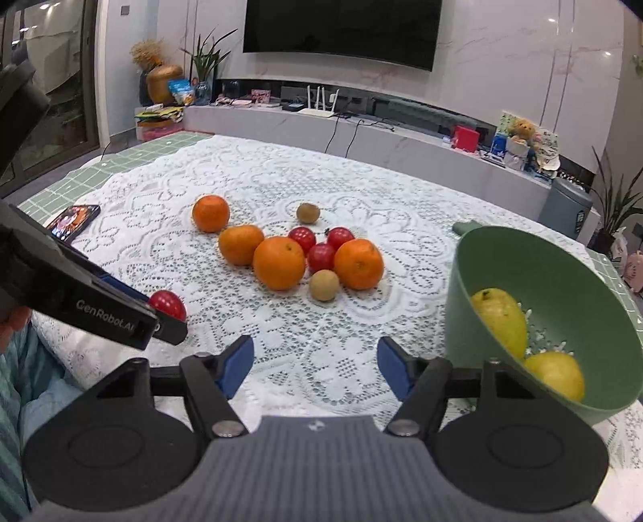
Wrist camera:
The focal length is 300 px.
[request] Moving sideways at a steady speed, the potted plant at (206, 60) would exit the picture quickest by heading which way, right or left?
[reply] left
[request] Moving a pointer rightward across the image, is the kiwi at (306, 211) reached after the potted plant?
[reply] yes
[request] Would an on-camera flash light the potted plant less strongly than the biggest orange at (280, 259)?
[reply] yes
